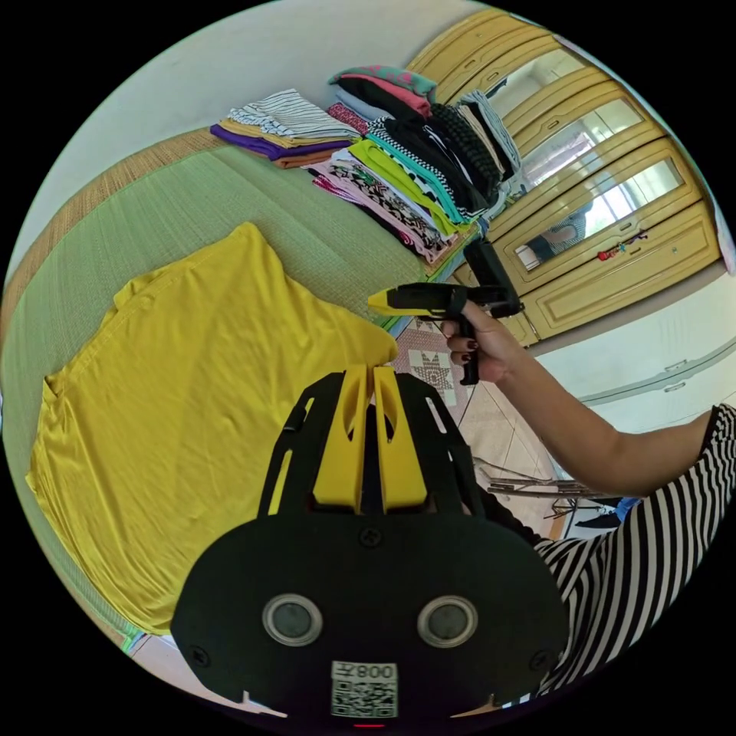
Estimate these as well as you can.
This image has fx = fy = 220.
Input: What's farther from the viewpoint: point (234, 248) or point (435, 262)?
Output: point (435, 262)
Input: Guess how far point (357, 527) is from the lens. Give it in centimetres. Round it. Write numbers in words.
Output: five centimetres
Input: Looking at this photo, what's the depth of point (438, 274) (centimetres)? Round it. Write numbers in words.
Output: sixty-seven centimetres
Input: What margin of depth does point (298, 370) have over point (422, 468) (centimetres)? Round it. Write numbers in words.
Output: thirty centimetres
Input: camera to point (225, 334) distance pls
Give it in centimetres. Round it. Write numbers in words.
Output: thirty-three centimetres
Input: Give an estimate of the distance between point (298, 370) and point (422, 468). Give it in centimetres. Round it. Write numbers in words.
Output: thirty-four centimetres
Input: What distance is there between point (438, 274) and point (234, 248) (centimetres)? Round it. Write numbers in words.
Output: sixty-one centimetres
